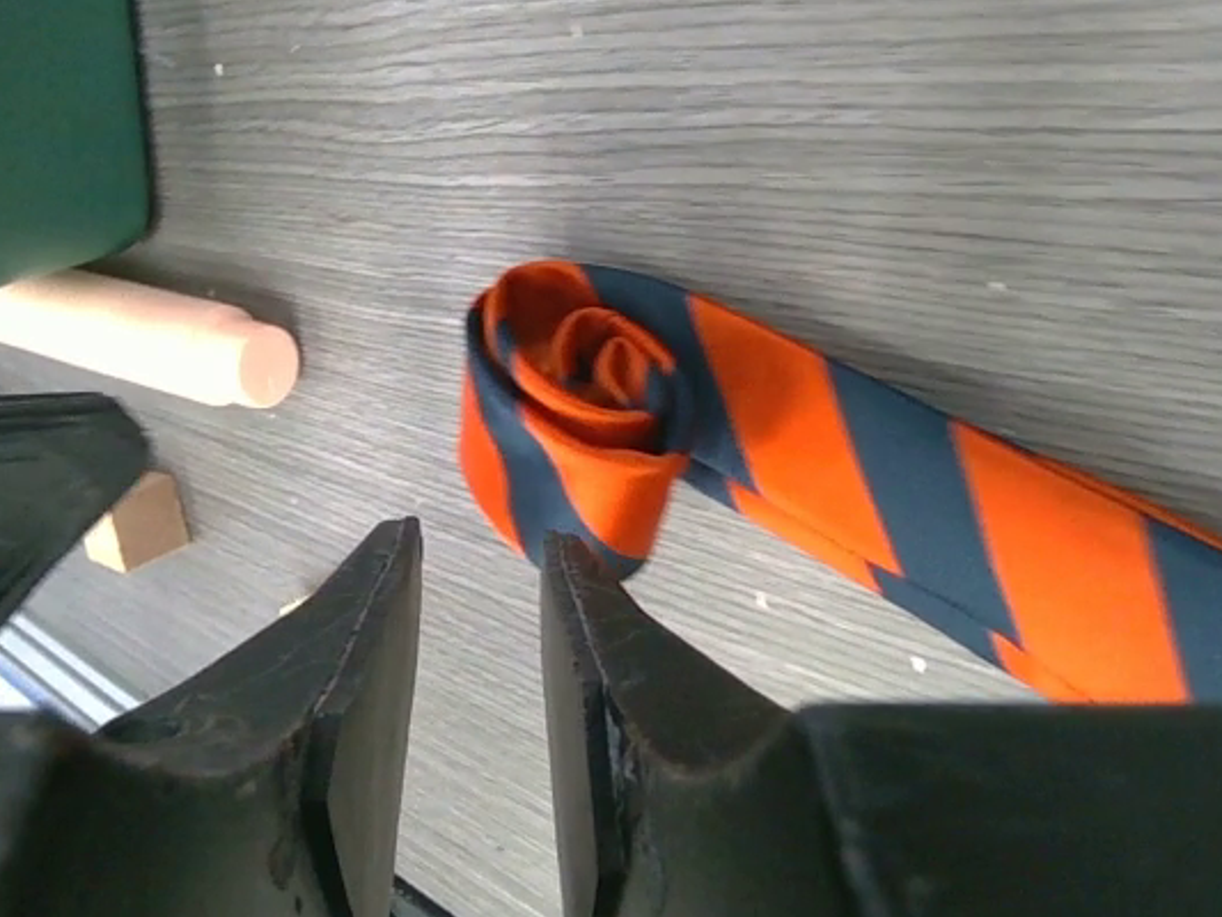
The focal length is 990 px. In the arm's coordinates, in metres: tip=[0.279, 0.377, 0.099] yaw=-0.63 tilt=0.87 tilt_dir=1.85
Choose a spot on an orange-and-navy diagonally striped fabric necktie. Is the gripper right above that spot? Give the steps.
Orange-and-navy diagonally striped fabric necktie: pixel (640, 390)
Where the gripper would land: (637, 463)
Offset right in the picture: about -0.014 m
Offset up in the picture: about 0.005 m
Picture right, in the arm's axes = (cos(yaw), sin(yaw)) = (cos(-0.63), sin(-0.63)) = (0.808, -0.589)
Picture up, in the arm's axes = (-sin(yaw), cos(yaw)) = (0.589, 0.808)
Move = offset right * picture right + offset up * picture up = -0.014 * (0.808, -0.589) + 0.005 * (0.589, 0.808) = (-0.008, 0.012) m
New position = tip + move = (0.279, 0.377) + (-0.008, 0.012) = (0.271, 0.389) m
Length of the move = sqrt((-0.008)^2 + 0.012^2) = 0.014 m
Lined up (within 0.02 m)? 0.014 < 0.02, so yes
